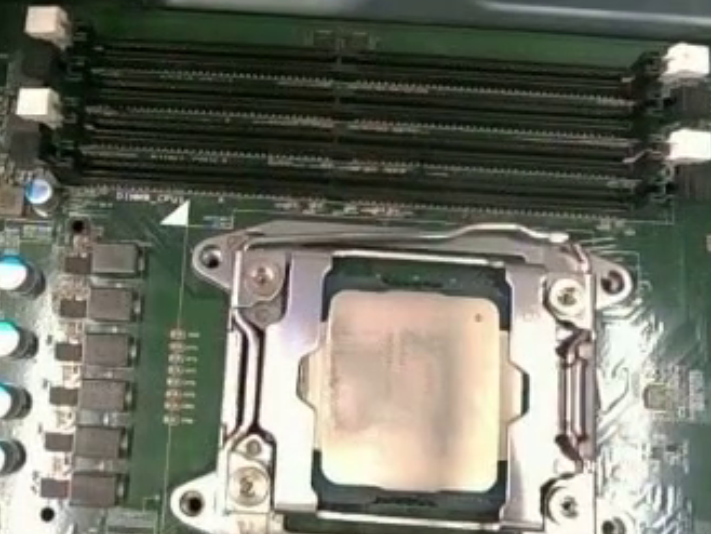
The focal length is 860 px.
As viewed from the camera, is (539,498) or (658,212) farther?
(658,212)

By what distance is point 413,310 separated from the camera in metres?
0.193

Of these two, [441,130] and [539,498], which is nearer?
[539,498]

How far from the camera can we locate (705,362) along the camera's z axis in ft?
0.674

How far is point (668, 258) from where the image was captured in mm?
209

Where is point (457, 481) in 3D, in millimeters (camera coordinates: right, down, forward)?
(22, 46, 187)

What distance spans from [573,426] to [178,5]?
138 millimetres

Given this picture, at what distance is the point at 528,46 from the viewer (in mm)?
215

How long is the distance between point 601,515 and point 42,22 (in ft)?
0.547

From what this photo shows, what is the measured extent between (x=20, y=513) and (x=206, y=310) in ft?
0.200

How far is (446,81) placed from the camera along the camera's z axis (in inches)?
8.26

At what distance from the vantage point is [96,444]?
0.183m

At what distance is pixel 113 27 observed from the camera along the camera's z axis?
207 millimetres

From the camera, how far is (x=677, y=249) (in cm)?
21.0

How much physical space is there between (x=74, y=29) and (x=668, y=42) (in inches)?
5.72

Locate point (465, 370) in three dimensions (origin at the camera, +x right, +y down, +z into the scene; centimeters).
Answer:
(2.4, 2.3, 19.1)
